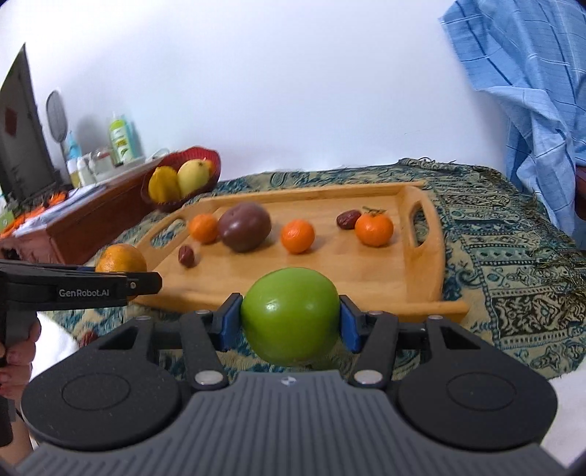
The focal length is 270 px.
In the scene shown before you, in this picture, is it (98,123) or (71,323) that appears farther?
(98,123)

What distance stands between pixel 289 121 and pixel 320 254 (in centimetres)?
53.3

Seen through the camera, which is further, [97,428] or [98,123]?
[98,123]

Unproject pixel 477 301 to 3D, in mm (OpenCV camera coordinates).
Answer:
(155, 56, 184)

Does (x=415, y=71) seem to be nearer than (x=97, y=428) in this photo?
No

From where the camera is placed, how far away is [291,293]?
116mm

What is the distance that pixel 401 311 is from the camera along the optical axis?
0.551 ft

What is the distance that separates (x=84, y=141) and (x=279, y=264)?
1270mm

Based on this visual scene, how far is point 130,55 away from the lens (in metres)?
0.709

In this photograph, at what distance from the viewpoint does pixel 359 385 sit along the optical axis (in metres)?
0.056

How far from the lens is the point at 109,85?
2.589 ft

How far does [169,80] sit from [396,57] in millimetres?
686

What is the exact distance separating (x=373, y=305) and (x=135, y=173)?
2.308 feet

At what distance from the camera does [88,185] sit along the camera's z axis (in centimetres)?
66.4

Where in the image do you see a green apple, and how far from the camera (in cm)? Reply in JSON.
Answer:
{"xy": [290, 315], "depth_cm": 11.1}

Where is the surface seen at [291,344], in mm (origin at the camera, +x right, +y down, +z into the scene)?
(0, 47, 110)

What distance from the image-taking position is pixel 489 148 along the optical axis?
560mm

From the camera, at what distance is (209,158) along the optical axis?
26.60 inches
